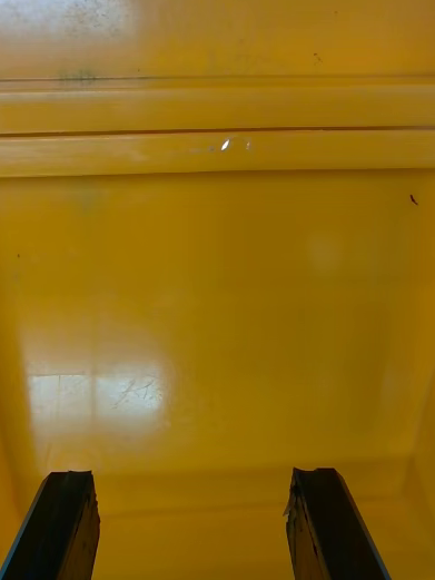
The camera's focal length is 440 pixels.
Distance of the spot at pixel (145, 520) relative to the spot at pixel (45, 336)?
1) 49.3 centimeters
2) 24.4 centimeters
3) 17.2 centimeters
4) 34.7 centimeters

3) 17.2 centimeters

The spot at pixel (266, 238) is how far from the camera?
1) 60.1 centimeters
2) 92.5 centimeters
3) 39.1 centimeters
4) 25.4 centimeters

4) 25.4 centimeters

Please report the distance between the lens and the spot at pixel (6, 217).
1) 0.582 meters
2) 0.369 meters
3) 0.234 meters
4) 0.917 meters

3) 0.234 meters

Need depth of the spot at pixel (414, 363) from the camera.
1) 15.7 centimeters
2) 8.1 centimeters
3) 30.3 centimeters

3) 30.3 centimeters

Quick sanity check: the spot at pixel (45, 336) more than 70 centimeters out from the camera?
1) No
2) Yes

1) No

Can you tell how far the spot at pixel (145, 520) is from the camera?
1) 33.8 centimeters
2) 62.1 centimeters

1) 33.8 centimeters

